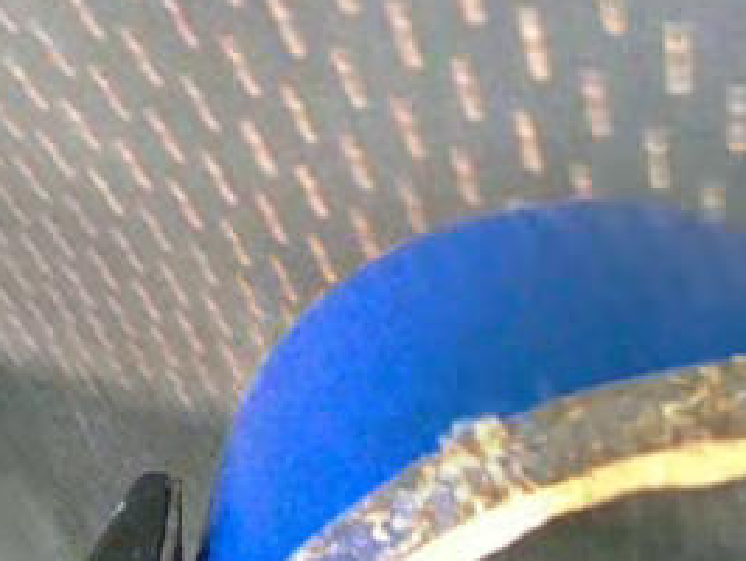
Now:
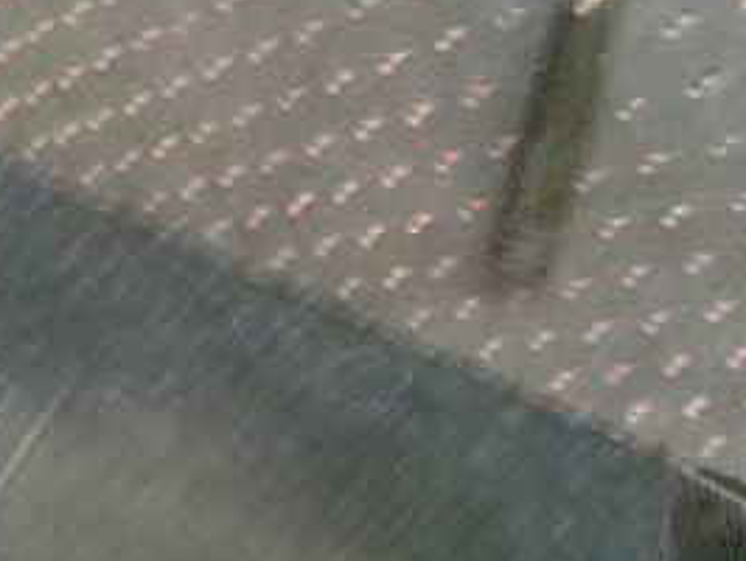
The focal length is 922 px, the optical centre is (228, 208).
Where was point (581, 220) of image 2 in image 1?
out of view
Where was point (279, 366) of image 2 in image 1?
out of view
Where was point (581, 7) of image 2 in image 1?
out of view
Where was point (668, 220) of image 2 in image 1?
out of view
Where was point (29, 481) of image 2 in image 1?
out of view
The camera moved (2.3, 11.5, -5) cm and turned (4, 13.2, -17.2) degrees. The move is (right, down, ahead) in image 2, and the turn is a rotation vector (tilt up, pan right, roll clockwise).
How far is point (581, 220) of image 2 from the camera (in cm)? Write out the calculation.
Match in image 1: out of view, so can't triangulate
Depth ≈ 26.7 cm
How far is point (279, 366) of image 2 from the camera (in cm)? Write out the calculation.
Match in image 1: out of view, so can't triangulate
Depth ≈ 31.6 cm
